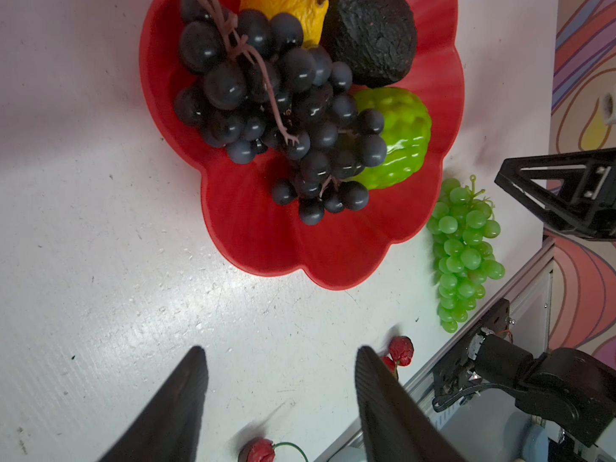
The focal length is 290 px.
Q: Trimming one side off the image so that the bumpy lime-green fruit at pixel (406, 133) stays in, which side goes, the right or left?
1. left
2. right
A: 1
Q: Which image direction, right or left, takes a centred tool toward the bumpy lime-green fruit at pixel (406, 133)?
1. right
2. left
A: 1
